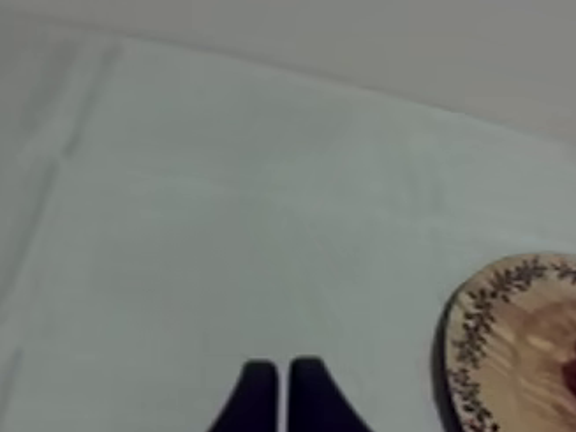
Prompt: Work out how far the board at (524, 328) is from the point at (516, 180). Use centimeters. Digits only.
Response: 22.5

Prompt: distance camera the board at (524, 328)
Use centimeters. Digits only.
Response: 44.6

Prompt: depth from camera for the point at (131, 62)
Use centimeters. Digits only.
Response: 61.3

